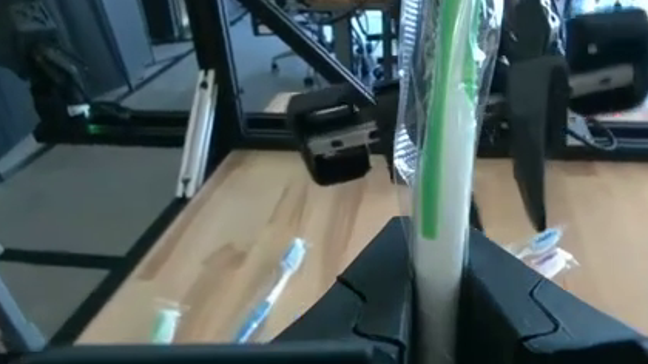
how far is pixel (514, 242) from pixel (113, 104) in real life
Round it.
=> Looks like 59 cm.
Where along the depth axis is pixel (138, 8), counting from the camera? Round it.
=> That's 338 cm.
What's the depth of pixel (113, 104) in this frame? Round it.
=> Close to 75 cm.
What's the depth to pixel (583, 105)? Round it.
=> It's about 25 cm away.
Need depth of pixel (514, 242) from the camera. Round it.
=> It's roughly 45 cm from the lens.
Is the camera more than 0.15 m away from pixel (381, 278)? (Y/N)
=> N
